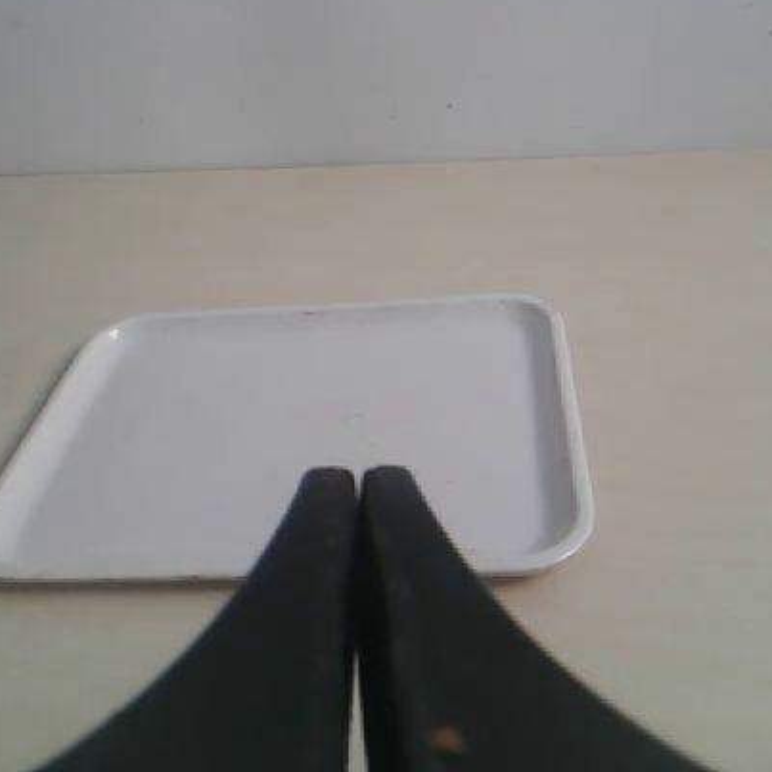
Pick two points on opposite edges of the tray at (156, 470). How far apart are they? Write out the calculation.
Real size ~ 26.1 cm
Opposite edges: (22, 443), (579, 433)
Apparent size = sqrt((579 - 22)**2 + (443 - 433)**2) = 557 px
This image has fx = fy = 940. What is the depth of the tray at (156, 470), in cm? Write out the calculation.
Distance from the camera = focal length * real size / apparent size = 940 * 26.1 / 557 = 44.0 cm
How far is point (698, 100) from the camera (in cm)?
64.6
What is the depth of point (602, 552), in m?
0.363
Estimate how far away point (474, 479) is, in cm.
40.3
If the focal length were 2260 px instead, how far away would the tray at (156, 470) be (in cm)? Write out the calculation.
Distance from the camera = focal length * real size / apparent size = 2260 * 26.1 / 557 = 105.9 cm
